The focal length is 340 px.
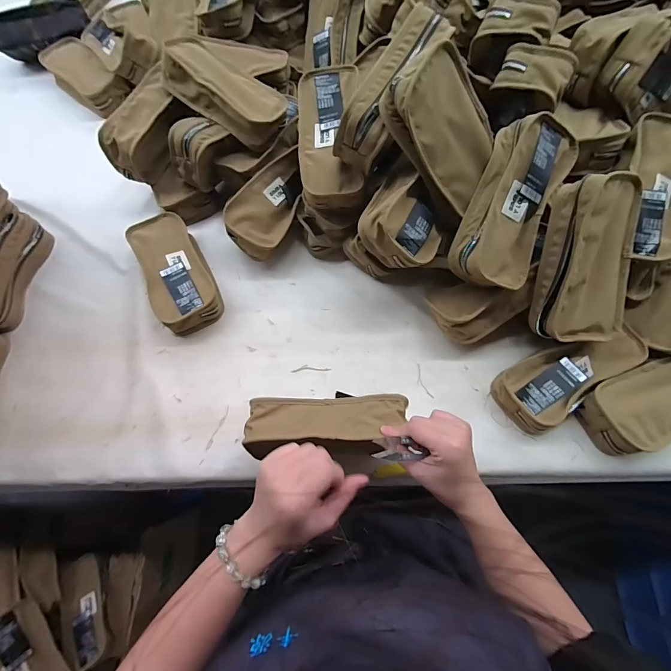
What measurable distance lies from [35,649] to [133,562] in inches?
7.60

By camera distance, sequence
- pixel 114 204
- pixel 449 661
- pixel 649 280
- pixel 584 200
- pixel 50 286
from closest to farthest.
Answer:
pixel 449 661
pixel 584 200
pixel 649 280
pixel 50 286
pixel 114 204

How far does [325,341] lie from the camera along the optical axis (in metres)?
0.51

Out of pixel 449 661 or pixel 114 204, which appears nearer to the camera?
pixel 449 661

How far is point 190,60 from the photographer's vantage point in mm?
491

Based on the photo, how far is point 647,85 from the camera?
462 mm

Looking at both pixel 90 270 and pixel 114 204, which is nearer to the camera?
pixel 90 270

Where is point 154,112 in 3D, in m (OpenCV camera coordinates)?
(-0.275, -0.339, 0.519)

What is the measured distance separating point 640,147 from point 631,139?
0.051 feet

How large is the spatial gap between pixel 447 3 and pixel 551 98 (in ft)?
0.97

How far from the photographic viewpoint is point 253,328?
518mm

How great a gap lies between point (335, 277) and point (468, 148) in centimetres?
25.0

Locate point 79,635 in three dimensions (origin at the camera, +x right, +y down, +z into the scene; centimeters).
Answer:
(-49.2, 57.8, 65.7)

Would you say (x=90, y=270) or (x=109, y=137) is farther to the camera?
(x=90, y=270)

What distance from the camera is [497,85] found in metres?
0.43

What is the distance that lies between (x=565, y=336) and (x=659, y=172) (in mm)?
254

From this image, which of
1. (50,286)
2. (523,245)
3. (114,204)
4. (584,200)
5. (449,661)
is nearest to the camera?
(449,661)

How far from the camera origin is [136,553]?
0.73 meters

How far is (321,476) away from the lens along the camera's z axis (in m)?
0.28

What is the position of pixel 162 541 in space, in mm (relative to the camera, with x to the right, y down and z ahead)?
(-389, 462, 766)

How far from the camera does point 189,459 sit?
17.61 inches

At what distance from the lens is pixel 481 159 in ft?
1.31

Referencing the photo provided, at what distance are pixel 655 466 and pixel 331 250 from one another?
53.1 centimetres
